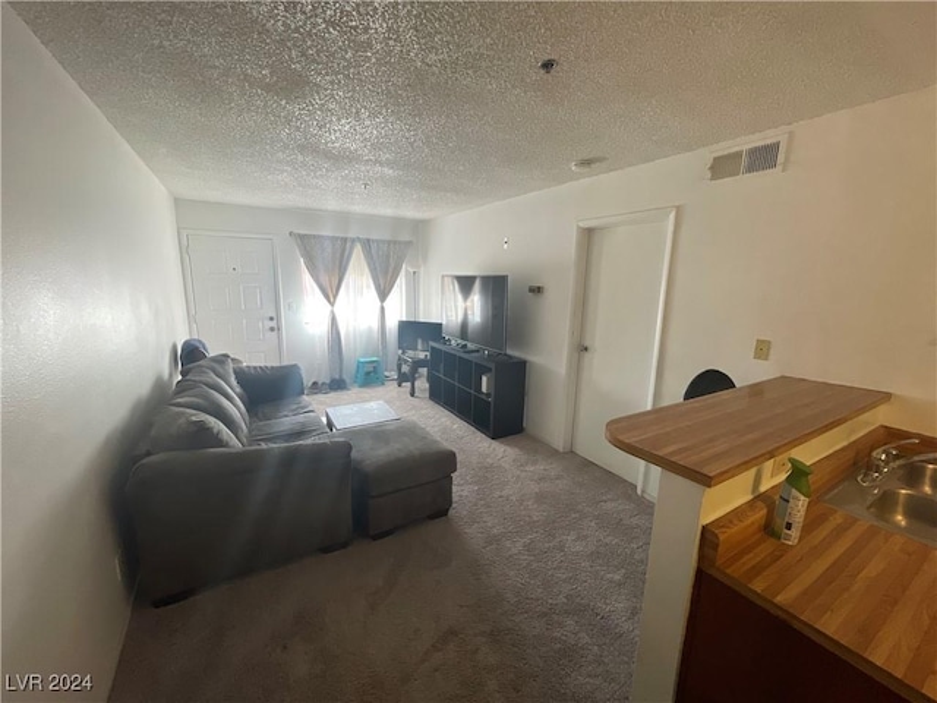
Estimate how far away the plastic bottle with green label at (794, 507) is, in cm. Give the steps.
Edges: (803, 461), (782, 543)
Physical size ~ 23.6 cm
Size in pixels = sqrt((803 - 782)**2 + (543 - 461)**2) = 85 px
Focal length ~ 390 px
Distance = focal length * physical size / size in pixels = 390 * 23.6 / 85 = 108.3 cm
